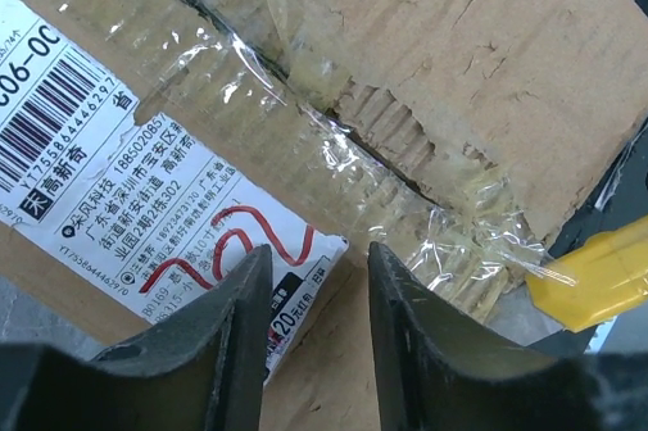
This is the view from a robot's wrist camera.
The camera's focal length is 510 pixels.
When the yellow cutter is dragged toward the photo's centre, which side of it trails, left or right?
=> right
Would shoving the yellow cutter leftward bring it closer to the middle of the picture?
=> yes
